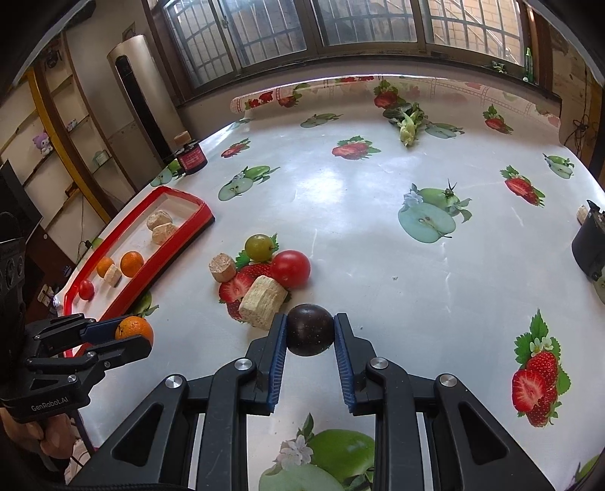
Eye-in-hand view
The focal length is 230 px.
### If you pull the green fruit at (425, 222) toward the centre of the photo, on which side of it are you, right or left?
Left

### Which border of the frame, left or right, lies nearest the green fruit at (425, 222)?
Right

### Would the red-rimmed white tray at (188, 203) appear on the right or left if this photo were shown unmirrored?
Left

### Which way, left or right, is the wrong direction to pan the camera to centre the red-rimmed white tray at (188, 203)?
Right

